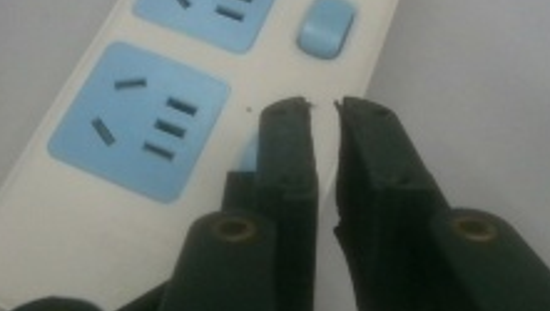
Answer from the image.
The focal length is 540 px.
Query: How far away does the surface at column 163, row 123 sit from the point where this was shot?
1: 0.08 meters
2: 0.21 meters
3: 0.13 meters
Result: 3
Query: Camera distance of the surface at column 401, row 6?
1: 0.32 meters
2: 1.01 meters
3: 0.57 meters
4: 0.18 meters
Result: 4
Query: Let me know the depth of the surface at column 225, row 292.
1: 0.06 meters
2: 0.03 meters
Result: 1
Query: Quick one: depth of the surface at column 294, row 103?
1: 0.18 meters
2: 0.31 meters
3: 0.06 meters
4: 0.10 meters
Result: 4
